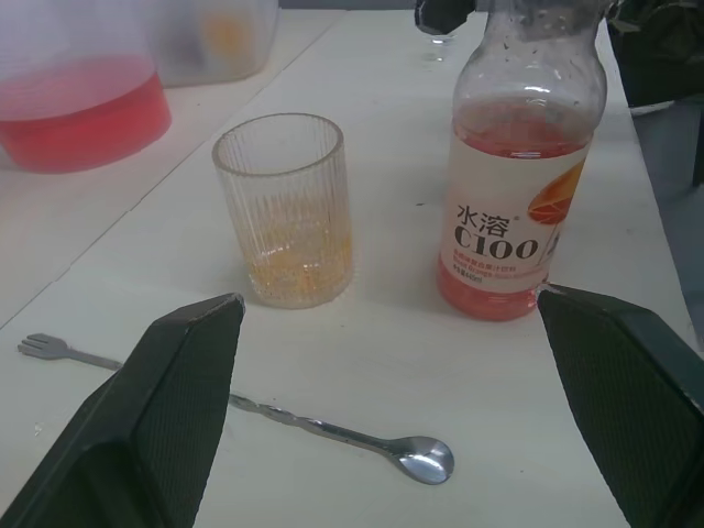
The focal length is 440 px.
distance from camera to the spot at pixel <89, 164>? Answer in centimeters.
40.2 cm.
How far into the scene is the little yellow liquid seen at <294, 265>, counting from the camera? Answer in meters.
0.245 m.
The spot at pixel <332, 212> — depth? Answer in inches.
9.4 in.
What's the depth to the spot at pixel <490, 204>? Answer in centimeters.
19.5 cm.
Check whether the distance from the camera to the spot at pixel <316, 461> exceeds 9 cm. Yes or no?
Yes.
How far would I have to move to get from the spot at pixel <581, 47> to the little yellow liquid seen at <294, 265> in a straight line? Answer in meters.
0.168 m.
